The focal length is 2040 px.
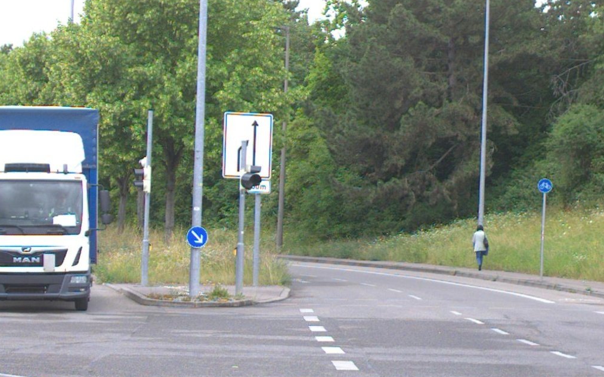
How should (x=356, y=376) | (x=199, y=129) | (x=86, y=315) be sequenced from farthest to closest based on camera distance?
(x=199, y=129) > (x=86, y=315) > (x=356, y=376)

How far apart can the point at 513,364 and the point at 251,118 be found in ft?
88.8

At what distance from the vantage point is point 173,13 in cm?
5949

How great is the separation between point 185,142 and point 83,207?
2380cm

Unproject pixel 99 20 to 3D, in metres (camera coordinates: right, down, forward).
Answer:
(-6.86, -5.66, 69.45)

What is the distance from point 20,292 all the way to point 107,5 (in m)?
34.0

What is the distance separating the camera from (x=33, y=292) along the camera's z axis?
36.7 meters

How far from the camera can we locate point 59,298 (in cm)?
3696

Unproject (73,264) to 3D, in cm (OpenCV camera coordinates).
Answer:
(-410, 135, 3655)

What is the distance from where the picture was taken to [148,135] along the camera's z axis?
58201mm

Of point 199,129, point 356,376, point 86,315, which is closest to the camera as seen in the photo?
point 356,376

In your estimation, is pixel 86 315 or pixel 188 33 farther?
pixel 188 33

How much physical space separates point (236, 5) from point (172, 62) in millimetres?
2607

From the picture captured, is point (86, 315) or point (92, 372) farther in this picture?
point (86, 315)

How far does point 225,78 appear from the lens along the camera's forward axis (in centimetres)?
5965

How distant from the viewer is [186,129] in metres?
58.8

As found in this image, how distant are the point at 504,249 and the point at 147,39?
18633 mm

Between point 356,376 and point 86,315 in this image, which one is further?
point 86,315

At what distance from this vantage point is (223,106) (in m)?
59.4

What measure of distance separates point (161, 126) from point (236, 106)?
2.50 m

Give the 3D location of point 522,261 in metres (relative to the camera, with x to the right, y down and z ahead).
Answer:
(7.82, 2.57, 72.47)

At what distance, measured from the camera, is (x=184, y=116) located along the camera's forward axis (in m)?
58.2

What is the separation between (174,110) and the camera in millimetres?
58257
